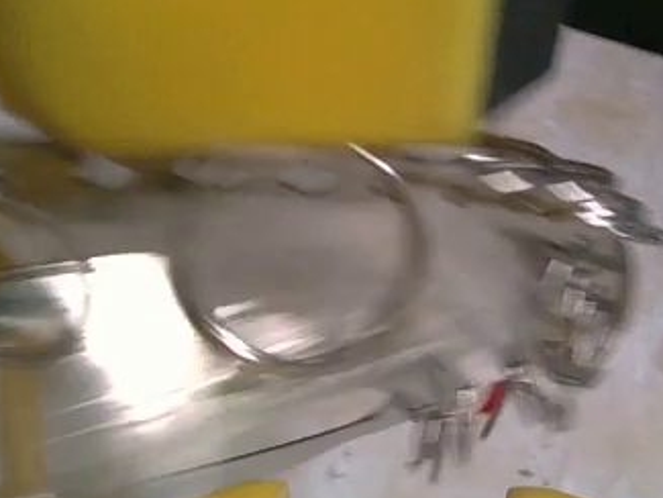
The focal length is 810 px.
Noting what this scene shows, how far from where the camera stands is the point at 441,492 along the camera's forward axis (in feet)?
0.972

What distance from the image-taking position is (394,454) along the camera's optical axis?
0.306 m

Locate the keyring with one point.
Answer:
(368, 247)

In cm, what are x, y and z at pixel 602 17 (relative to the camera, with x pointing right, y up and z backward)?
(3.9, 3.3, -11.1)

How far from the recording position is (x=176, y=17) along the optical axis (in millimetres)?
54

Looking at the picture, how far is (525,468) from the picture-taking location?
306mm

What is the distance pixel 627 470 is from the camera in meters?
0.309

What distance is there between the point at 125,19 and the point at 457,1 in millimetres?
24

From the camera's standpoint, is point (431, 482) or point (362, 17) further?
point (431, 482)

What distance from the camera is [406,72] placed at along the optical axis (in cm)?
6.3

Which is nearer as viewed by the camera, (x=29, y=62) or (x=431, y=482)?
(x=29, y=62)

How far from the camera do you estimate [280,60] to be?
0.194 ft

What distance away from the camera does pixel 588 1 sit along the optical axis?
0.111m

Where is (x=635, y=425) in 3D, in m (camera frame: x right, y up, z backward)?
(0.126, -0.073, -0.324)

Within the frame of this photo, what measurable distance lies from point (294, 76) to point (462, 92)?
0.049 ft
